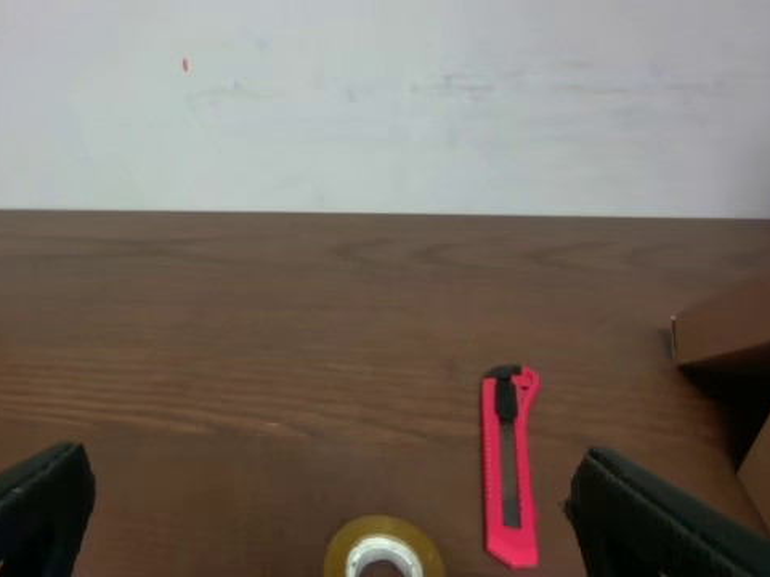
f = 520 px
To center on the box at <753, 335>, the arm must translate right.
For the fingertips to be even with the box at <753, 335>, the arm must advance 169 mm.
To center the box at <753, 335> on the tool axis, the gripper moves 230 mm right and 73 mm down.
